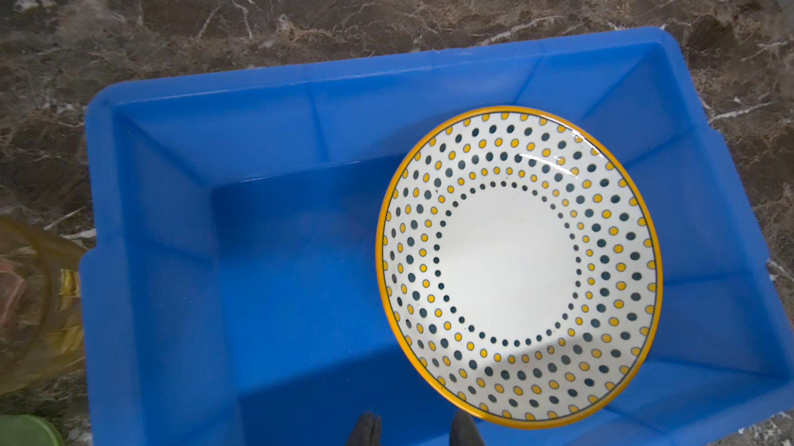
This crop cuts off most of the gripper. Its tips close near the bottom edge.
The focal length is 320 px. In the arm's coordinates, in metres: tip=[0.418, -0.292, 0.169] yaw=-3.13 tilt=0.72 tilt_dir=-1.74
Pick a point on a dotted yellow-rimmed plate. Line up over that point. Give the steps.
Dotted yellow-rimmed plate: pixel (520, 257)
Where the gripper would land: (378, 376)
Error right in the image ≈ 0.105 m
Error up in the image ≈ 0.082 m
Image right, in the arm's axes = (cos(yaw), sin(yaw)) = (cos(-3.13), sin(-3.13)) = (-1.000, -0.012)
Image up, in the arm's axes = (-sin(yaw), cos(yaw)) = (0.012, -1.000)
Move = error right × image right + error up × image up = 0.105 × (-1.000, -0.012) + 0.082 × (0.012, -1.000) = (-0.104, -0.083) m
New position = tip + move = (0.418, -0.292) + (-0.104, -0.083) = (0.314, -0.375) m
Length of the move = √((-0.104)² + (-0.083)²) = 0.133 m
Lined up before the move (within 0.02 m)? 0.133 ≥ 0.02, so no
